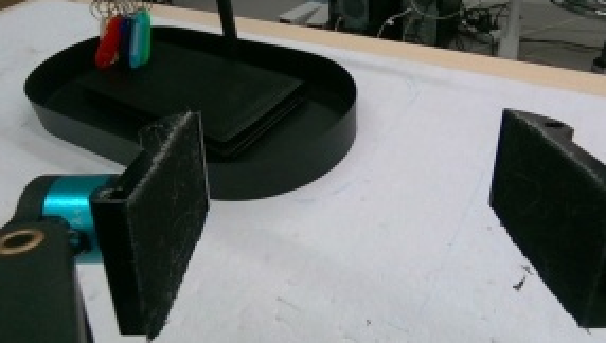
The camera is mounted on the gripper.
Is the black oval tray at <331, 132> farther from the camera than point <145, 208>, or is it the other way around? The black oval tray at <331, 132>, by depth.
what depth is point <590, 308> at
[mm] I'd say 77mm.
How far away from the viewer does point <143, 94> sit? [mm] Around 370mm.
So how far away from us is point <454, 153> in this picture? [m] The camera is 0.307m from point <454, 153>.
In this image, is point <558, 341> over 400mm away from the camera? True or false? false
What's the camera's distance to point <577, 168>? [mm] Roughly 79mm from the viewpoint.
